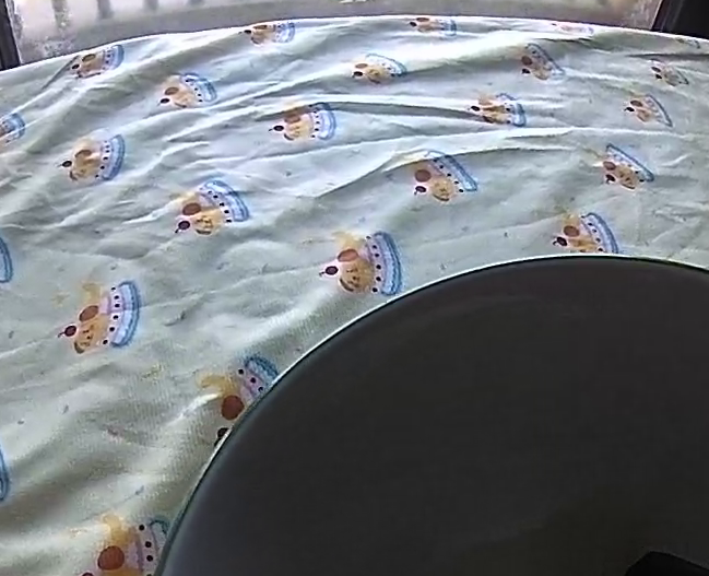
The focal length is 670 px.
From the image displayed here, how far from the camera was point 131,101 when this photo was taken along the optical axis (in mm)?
382

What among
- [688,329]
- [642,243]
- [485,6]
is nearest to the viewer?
[688,329]

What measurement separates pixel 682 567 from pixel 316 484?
0.219ft

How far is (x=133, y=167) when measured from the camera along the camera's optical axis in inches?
13.38

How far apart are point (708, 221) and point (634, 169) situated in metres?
0.05

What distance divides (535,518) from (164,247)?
231mm

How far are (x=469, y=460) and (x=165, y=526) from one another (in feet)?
0.48

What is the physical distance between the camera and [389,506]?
0.335ft

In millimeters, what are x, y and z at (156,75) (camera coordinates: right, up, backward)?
(-122, 138, -398)

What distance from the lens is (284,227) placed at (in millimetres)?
314

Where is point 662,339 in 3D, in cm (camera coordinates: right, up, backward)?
(5.1, -0.7, -10.4)

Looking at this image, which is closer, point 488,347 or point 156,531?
point 488,347

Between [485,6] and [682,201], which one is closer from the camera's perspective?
[682,201]

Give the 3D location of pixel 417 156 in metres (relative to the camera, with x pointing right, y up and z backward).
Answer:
(0.033, 0.071, -0.357)

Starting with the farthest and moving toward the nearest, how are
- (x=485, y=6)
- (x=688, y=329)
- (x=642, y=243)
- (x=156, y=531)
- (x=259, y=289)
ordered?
(x=485, y=6), (x=642, y=243), (x=259, y=289), (x=156, y=531), (x=688, y=329)

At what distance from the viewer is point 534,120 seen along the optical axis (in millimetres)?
397

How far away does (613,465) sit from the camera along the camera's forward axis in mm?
114

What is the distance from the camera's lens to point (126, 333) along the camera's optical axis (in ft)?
0.88

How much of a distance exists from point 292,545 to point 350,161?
0.927ft

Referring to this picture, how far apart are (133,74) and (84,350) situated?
0.21 m

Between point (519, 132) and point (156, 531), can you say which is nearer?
point (156, 531)

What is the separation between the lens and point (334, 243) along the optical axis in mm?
310

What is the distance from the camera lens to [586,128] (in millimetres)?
399
